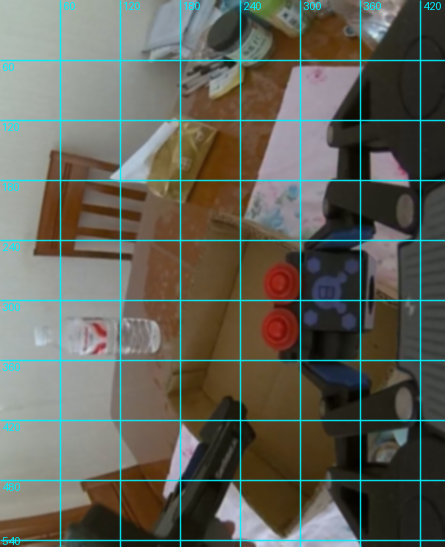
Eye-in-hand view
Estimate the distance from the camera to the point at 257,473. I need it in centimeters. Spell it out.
thirty-one centimetres
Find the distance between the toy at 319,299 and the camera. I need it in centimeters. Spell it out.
twelve centimetres
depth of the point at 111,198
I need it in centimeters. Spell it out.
one hundred seventeen centimetres
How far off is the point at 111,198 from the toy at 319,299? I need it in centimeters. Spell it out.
one hundred eighteen centimetres
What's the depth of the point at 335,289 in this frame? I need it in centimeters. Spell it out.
eleven centimetres
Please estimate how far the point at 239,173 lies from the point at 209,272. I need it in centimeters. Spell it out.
fifteen centimetres
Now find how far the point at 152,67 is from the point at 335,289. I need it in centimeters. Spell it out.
one hundred thirty-four centimetres
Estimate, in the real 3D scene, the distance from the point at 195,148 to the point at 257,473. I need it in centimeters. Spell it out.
forty-five centimetres
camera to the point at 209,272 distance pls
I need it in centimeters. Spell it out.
thirty-eight centimetres
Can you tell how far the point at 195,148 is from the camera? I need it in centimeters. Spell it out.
forty-seven centimetres
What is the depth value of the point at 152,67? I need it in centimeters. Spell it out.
one hundred eleven centimetres
